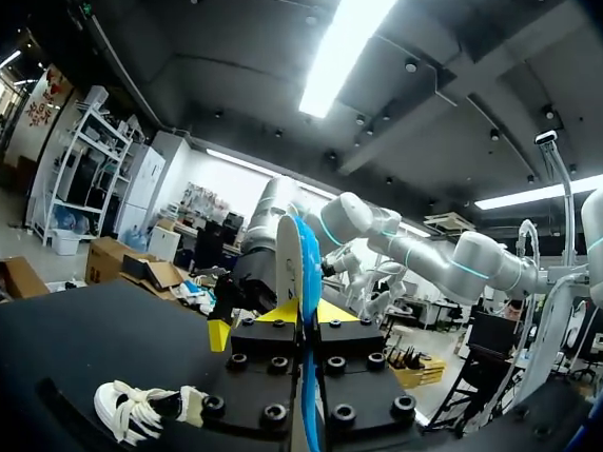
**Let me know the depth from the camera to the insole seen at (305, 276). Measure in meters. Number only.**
0.112

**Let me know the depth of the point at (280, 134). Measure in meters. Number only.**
4.559

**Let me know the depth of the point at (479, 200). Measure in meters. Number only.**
2.718

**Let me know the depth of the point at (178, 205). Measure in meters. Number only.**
4.578

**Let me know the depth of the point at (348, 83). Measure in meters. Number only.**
2.564

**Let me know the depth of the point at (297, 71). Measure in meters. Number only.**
2.625

